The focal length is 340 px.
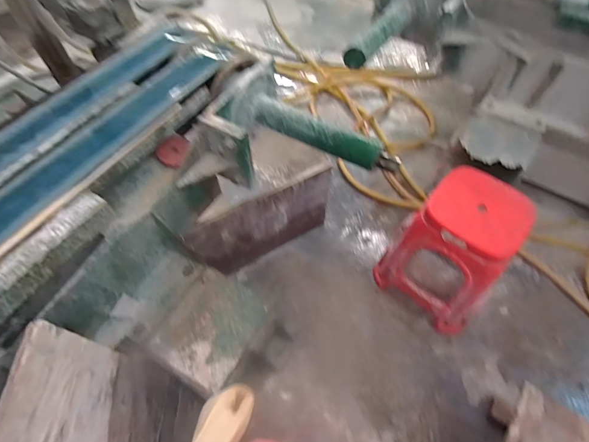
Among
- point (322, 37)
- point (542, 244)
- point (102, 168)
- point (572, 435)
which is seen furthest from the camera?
point (322, 37)

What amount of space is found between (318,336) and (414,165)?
3.252 feet

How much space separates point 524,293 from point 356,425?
858 millimetres

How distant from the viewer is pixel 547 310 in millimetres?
1335

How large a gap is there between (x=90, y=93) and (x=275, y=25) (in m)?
1.938

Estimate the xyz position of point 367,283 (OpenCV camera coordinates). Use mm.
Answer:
(302, 256, 1391)

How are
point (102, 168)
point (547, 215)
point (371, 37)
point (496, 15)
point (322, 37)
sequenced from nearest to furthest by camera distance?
point (102, 168) < point (371, 37) < point (496, 15) < point (547, 215) < point (322, 37)

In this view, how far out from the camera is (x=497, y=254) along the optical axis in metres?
0.934

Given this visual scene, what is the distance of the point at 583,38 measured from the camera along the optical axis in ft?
3.530

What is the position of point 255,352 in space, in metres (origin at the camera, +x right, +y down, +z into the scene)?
(-0.119, 0.409, 1.069)

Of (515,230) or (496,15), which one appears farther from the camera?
(496,15)

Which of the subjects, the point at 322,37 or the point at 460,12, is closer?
the point at 460,12

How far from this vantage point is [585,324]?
1.308m

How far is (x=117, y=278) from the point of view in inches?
34.11

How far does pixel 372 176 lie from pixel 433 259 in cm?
49.3

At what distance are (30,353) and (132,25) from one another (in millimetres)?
944

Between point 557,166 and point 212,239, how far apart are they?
1.502 meters

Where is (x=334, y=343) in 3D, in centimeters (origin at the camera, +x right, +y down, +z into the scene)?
(15.1, 45.0, 125.9)

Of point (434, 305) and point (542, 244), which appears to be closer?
point (434, 305)

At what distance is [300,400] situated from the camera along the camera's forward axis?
1.144 meters

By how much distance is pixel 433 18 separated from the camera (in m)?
1.217

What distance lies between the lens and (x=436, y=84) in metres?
2.093

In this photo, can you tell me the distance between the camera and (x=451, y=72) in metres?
1.372
